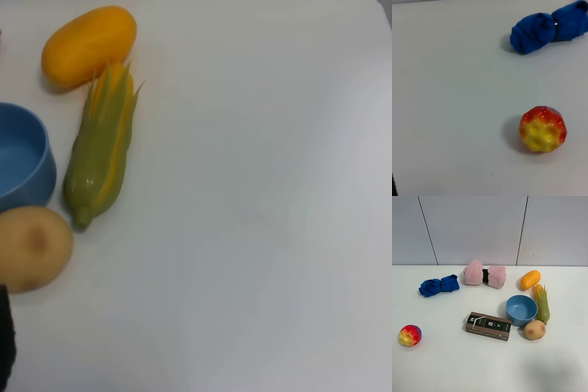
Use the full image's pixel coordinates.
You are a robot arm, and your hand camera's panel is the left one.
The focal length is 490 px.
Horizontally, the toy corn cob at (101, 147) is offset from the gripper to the left.
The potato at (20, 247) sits 27.4 cm from the gripper's fingertips.
